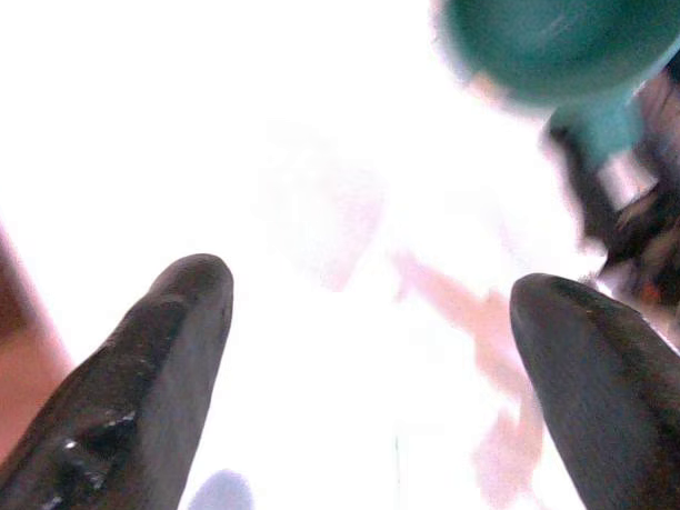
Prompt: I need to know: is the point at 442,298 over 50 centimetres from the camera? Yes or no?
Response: No

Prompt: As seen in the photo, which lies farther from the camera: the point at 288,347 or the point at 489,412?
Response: The point at 489,412

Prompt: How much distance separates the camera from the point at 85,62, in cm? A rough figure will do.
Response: Around 21 centimetres

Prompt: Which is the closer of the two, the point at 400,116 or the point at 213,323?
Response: The point at 213,323

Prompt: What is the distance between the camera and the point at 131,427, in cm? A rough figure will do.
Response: Around 6 centimetres

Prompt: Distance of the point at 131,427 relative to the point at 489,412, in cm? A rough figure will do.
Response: Around 22 centimetres

